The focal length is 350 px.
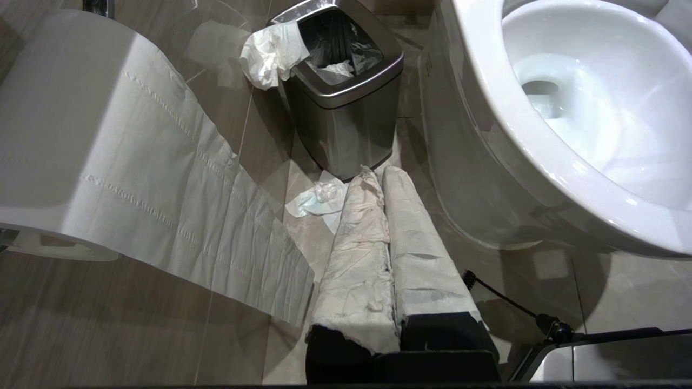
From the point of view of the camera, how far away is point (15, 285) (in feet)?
0.67

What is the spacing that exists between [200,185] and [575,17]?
60.1 cm

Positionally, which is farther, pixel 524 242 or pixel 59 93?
pixel 524 242

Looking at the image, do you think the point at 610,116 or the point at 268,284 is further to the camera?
the point at 610,116

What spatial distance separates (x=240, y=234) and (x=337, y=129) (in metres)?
0.38

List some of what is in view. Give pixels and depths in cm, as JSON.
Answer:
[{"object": "bowl", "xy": [567, 108], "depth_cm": 58.0}, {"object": "toilet paper roll", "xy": [81, 124], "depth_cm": 14.3}]

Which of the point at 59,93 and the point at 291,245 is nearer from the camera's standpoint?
the point at 59,93

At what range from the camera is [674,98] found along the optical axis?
478 millimetres

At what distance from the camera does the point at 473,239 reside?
0.75m

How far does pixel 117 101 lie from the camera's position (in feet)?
0.51

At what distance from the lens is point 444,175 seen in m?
0.75

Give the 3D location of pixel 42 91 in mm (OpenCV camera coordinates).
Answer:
(-124, -45, 142)

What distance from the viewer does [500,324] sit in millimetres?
666

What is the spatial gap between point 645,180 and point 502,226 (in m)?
0.22

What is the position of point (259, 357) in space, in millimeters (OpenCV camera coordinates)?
(-164, 293, 654)

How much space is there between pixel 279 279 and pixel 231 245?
0.17 metres

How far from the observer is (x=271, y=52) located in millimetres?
578

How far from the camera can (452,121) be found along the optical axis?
0.67m
